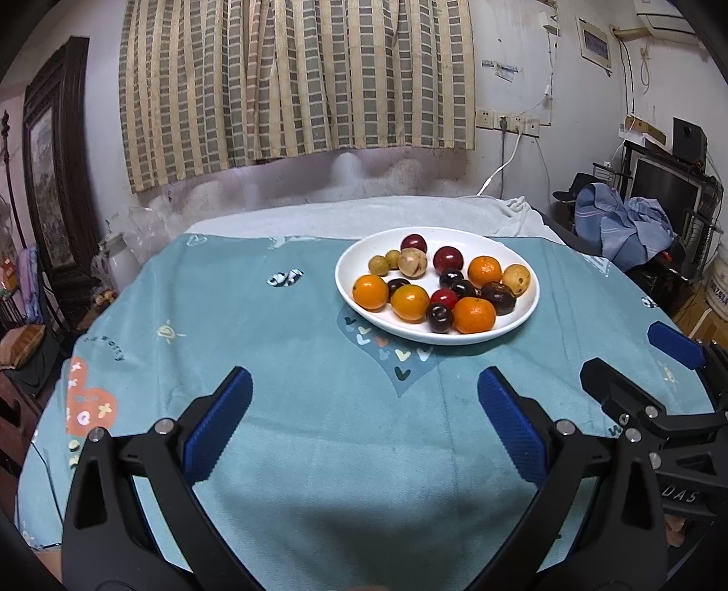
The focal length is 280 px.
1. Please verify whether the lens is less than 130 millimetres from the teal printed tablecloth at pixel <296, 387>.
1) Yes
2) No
2
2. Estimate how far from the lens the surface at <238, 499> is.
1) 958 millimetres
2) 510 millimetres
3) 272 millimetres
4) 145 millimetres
4
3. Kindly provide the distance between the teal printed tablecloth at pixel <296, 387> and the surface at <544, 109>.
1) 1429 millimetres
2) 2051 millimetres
1
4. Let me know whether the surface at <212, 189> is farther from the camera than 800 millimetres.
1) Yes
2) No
1
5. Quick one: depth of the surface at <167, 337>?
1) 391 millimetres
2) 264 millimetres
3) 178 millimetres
2
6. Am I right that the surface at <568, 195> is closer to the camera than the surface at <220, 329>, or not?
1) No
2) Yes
1
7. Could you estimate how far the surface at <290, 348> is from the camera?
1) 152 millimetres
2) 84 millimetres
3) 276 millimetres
3
